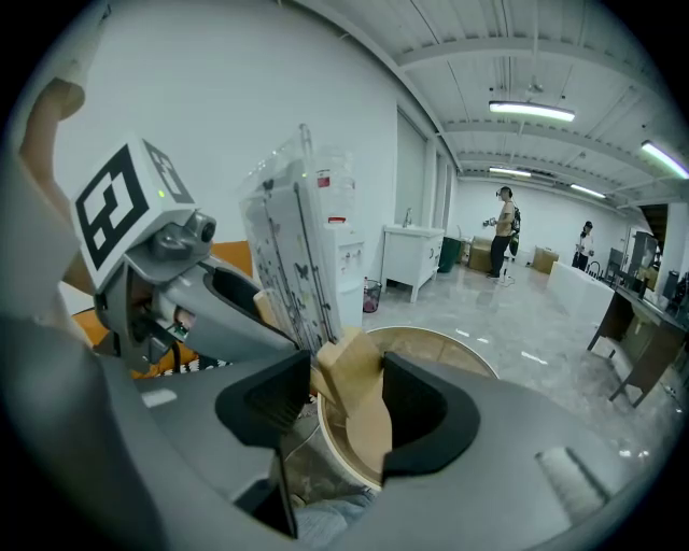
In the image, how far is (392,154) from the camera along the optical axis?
60.89 inches

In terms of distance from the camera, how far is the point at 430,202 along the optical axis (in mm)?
2918

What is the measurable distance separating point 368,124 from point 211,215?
4.929ft

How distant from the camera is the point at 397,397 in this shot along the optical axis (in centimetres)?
7.6

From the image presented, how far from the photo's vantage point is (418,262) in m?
1.591

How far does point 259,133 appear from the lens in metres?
0.661

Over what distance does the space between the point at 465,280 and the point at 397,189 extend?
1796mm

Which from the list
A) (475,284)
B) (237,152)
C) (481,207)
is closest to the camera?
(237,152)

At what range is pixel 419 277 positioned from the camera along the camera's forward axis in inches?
64.03

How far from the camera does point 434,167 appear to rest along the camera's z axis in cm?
270.0

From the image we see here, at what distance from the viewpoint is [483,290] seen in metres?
1.948

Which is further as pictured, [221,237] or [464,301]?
[464,301]

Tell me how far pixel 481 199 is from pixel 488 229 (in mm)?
955

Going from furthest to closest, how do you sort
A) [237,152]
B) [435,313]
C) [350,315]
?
[435,313], [350,315], [237,152]

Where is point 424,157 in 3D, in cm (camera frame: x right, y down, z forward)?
(156.5, -230.7, 264.6)

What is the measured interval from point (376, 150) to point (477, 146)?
3.613 m

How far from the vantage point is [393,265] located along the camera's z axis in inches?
70.50

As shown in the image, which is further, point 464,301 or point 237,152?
point 464,301

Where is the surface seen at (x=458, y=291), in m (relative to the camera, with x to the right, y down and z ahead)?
(1.530, 0.241, 1.959)

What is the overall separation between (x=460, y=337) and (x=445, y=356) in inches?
31.21

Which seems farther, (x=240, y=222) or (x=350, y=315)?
(x=350, y=315)

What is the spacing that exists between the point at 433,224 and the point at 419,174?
5.011 feet

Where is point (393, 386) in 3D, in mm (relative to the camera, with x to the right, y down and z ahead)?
(27, 65, 80)
